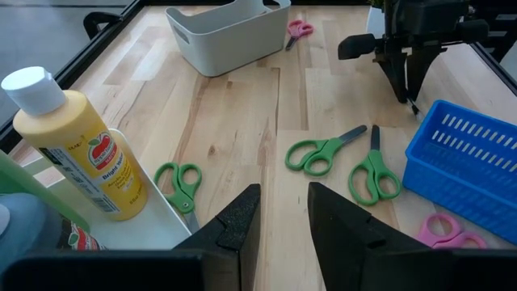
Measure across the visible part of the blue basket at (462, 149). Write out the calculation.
Real span ≈ 11.2 cm
Opposite edges: (453, 211), (500, 120)
Span in pixels = √((500 − 453)² + (211 − 120)²) = 102 px
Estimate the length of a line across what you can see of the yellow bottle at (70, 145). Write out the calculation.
Real span ≈ 4.8 cm
Opposite edges: (54, 164), (99, 115)
Span in pixels = √((99 − 54)² + (164 − 115)²) = 67 px
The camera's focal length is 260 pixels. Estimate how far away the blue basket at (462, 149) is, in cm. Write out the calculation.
Distance from the camera = focal length × real span / span in pixels = 260 × 11.2 / 102 = 28.5 cm
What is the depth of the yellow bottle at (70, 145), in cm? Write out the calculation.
Distance from the camera = focal length × real span / span in pixels = 260 × 4.8 / 67 = 18.6 cm
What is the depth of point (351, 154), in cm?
33.2
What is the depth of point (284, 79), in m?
0.441
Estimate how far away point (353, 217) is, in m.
0.073
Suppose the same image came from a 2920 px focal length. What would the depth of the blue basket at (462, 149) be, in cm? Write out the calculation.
Distance from the camera = focal length × real span / span in pixels = 2920 × 11.2 / 102 = 320.6 cm
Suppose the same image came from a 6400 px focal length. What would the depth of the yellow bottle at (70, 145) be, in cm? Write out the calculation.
Distance from the camera = focal length × real span / span in pixels = 6400 × 4.8 / 67 = 458.5 cm
